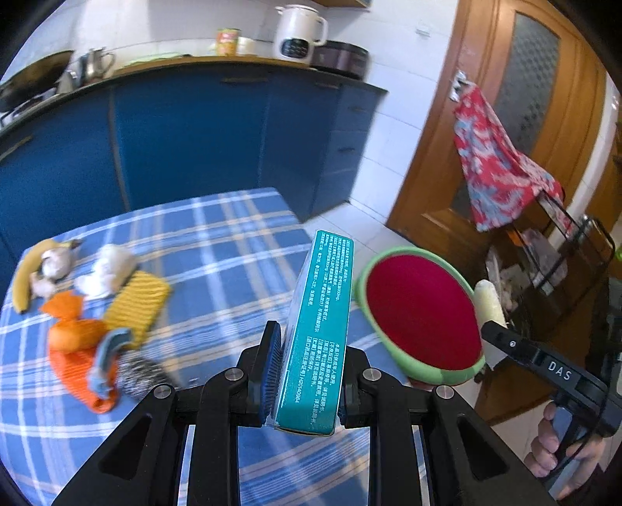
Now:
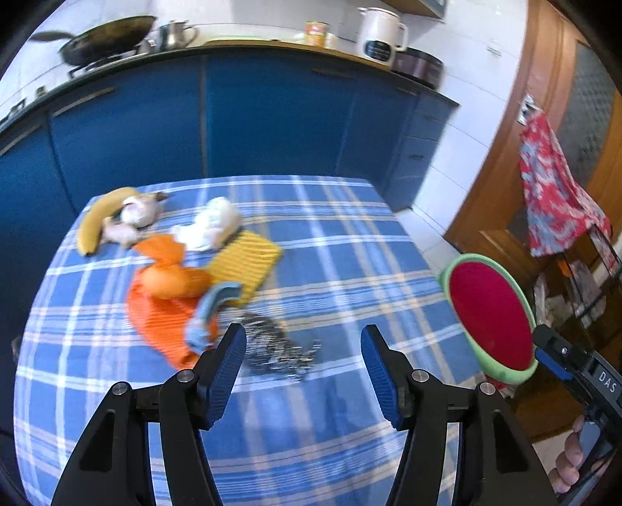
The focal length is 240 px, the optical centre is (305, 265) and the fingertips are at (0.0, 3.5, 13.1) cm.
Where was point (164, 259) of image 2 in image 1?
[63, 316]
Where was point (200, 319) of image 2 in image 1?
[97, 367]
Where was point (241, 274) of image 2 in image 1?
[132, 318]
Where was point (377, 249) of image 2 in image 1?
[273, 266]
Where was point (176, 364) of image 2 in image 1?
[92, 408]
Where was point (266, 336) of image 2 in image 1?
[145, 380]
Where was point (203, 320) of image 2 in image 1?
[100, 368]
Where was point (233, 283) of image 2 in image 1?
[123, 330]
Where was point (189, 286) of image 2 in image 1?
[84, 339]
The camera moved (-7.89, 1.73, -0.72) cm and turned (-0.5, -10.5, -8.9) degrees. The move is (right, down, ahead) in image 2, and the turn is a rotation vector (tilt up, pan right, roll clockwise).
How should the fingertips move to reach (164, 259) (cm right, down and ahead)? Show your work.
In image 1: (63, 316)
Lens distortion: too large to triangulate
Estimated depth ≈ 17.1 cm
Right of the camera ≈ -11.5 cm
Down from the camera ≈ -0.5 cm
From the fingertips = (right, down, depth) - fingertips = (-11.5, -0.5, 17.1) - (0.0, 3.5, 13.1) = (-11.5, -4.0, 4.0) cm
Between the fingers? no
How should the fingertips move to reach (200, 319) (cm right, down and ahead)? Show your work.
In image 1: (97, 367)
Lens distortion: too large to triangulate
Estimated depth ≈ 16.8 cm
Right of the camera ≈ -8.1 cm
Down from the camera ≈ 4.1 cm
From the fingertips = (right, down, depth) - fingertips = (-8.1, 4.1, 16.8) - (0.0, 3.5, 13.1) = (-8.1, 0.6, 3.7) cm
Between the fingers? no
